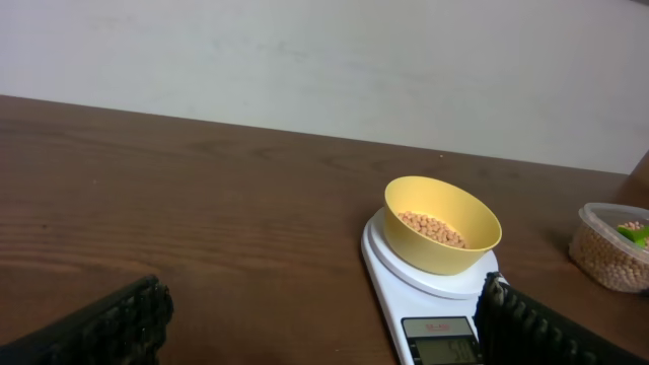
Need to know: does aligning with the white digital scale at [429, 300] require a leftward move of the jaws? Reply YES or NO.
NO

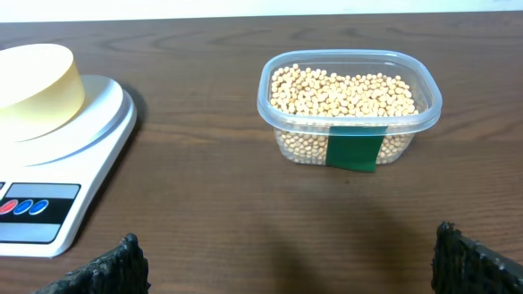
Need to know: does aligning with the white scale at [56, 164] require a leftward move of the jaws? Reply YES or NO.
YES

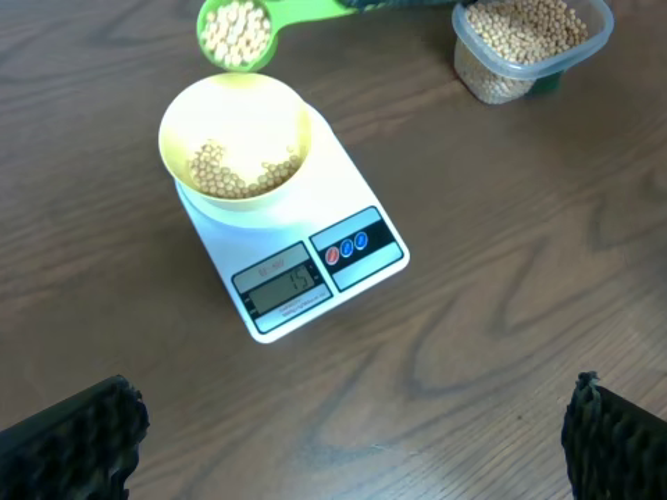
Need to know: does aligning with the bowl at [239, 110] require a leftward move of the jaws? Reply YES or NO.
YES

